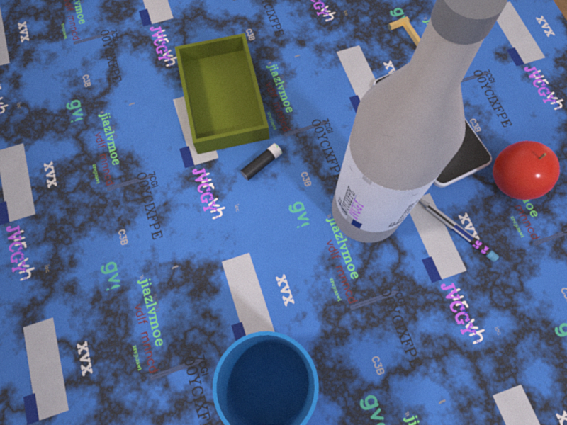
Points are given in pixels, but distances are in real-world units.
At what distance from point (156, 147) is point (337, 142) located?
0.680ft

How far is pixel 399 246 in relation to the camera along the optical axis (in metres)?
0.480

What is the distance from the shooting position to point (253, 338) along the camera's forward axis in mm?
365

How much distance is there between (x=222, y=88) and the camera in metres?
0.541

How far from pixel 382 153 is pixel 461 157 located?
24.0cm

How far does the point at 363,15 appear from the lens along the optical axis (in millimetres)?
578

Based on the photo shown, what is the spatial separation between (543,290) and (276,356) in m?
0.280

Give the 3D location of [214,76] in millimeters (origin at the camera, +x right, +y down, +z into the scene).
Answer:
(-83, -164, 547)

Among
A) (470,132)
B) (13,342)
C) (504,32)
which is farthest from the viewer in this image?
(504,32)

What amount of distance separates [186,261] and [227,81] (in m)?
0.221

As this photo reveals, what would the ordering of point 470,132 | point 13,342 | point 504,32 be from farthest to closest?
point 504,32
point 470,132
point 13,342

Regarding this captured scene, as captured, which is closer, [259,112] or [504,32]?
[259,112]

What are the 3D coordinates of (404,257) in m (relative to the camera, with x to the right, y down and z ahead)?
(0.127, 0.047, 0.476)

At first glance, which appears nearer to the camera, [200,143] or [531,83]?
[200,143]

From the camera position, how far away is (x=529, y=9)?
57.9 cm

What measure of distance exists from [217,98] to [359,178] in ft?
0.829

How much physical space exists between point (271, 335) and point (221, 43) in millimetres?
356

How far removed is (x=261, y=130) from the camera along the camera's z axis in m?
0.500

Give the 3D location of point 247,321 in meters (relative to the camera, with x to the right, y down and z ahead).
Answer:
(-0.036, 0.110, 0.456)

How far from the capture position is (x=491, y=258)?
46.8cm

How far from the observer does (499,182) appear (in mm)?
474

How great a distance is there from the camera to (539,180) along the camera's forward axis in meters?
0.448

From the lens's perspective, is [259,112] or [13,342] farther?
[259,112]
